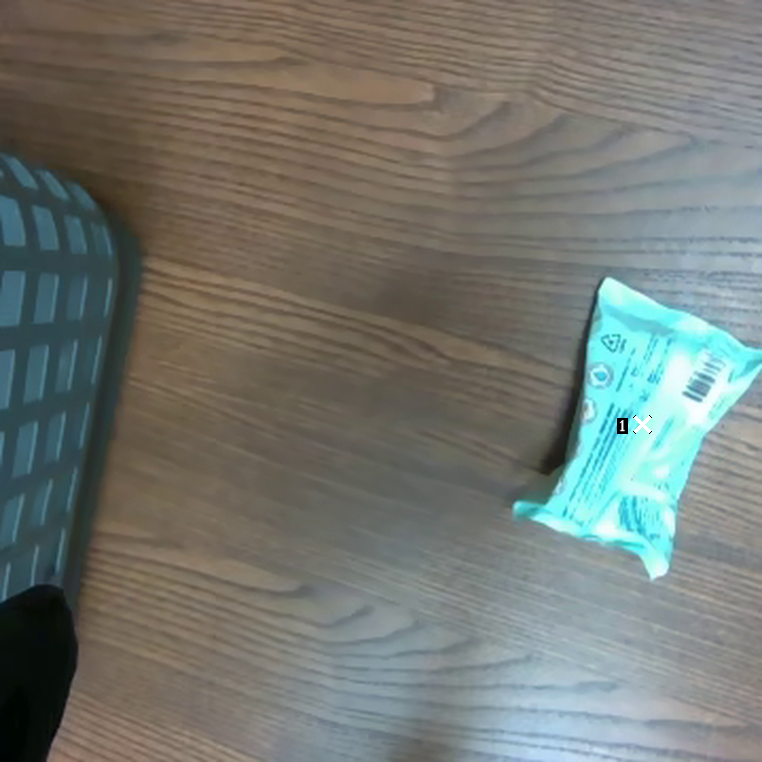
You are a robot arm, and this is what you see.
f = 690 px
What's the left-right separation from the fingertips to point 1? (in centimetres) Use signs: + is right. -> 10.5
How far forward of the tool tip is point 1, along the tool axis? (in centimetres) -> 21.6
